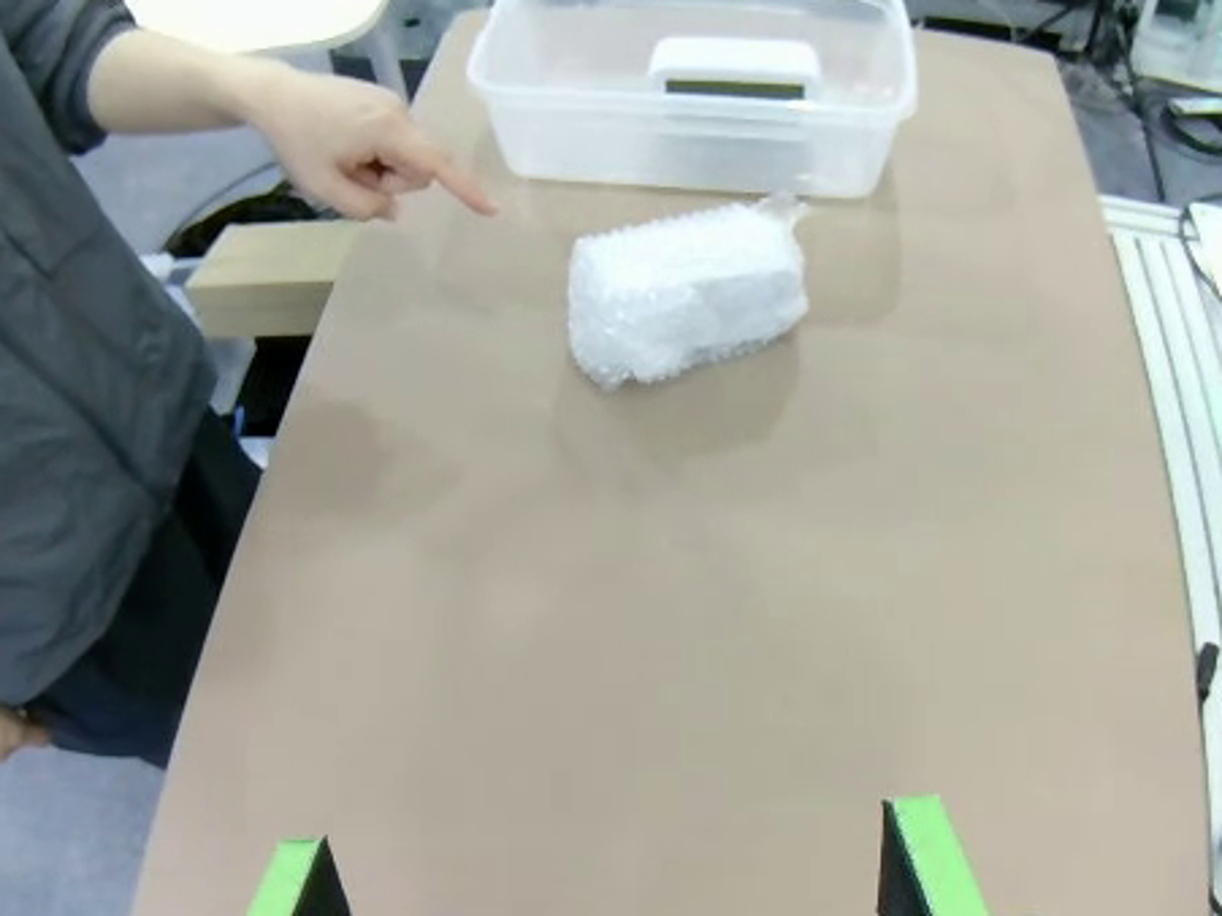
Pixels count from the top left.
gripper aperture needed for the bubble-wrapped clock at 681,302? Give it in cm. roughly 9.6 cm
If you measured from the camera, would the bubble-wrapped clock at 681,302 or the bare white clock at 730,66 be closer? the bubble-wrapped clock
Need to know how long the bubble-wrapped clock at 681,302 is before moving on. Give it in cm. roughly 15.2 cm
